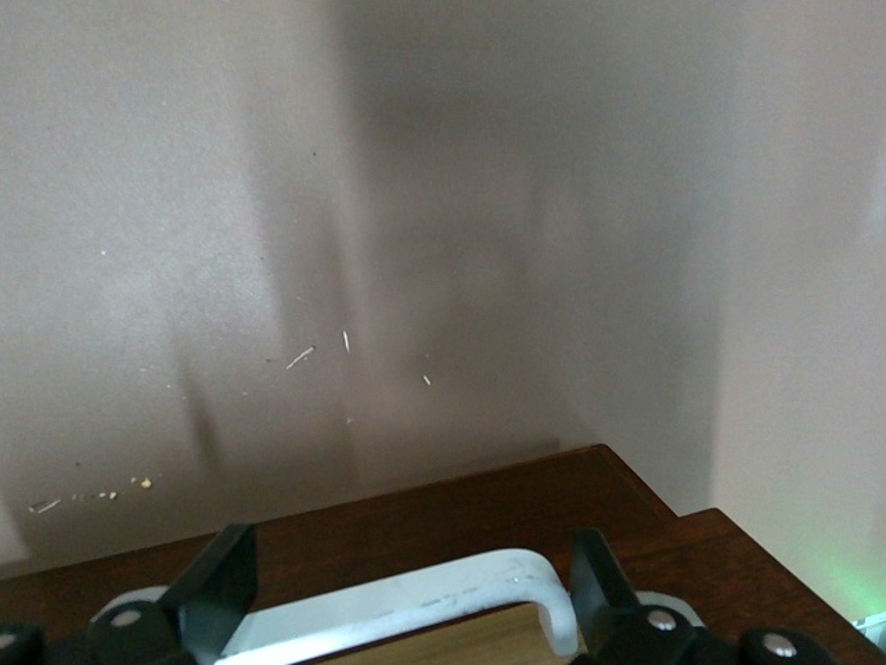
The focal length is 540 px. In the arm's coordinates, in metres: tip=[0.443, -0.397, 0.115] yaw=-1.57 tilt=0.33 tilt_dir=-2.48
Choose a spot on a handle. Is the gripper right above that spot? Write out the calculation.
Handle: at (416, 610)
Where the gripper would land: (413, 541)
Gap right in the picture ≈ -0.004 m
Gap up in the picture ≈ 0.004 m
Picture right, in the arm's axes = (cos(yaw), sin(yaw)) = (cos(-1.57), sin(-1.57)) = (0.001, -1.000)
Picture up, in the arm's axes = (-sin(yaw), cos(yaw)) = (1.000, 0.001)
Move = gap right · picture right + gap up · picture up = -0.004 · (0.001, -1.000) + 0.004 · (1.000, 0.001) = (0.004, 0.004) m
Goal = tip + move = (0.443, -0.397) + (0.004, 0.004) = (0.447, -0.393) m
Length of the move = √(0.004² + 0.004²) = 0.006 m
Lined up (within 0.02 m)? 0.006 < 0.02, so yes
